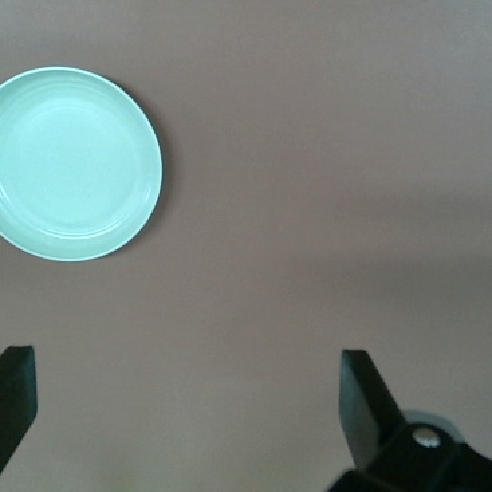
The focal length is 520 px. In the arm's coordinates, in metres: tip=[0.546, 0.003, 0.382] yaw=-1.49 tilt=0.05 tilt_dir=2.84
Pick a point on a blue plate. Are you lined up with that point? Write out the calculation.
Blue plate: pixel (60, 149)
Where the gripper would land: (220, 169)
Gap right in the picture ≈ -0.165 m
Gap up in the picture ≈ 0.024 m
Picture right, in the arm's axes = (cos(yaw), sin(yaw)) = (cos(-1.49), sin(-1.49)) = (0.081, -0.997)
Picture up, in the arm's axes = (-sin(yaw), cos(yaw)) = (0.997, 0.081)
Move = gap right * picture right + gap up * picture up = -0.165 * (0.081, -0.997) + 0.024 * (0.997, 0.081) = (0.011, 0.166) m
Target = tip + move = (0.546, 0.003) + (0.011, 0.166) = (0.557, 0.169) m
Distance to move = sqrt(0.011^2 + 0.166^2) = 0.166 m
Lined up (within 0.02 m)? 0.166 >= 0.02, so no
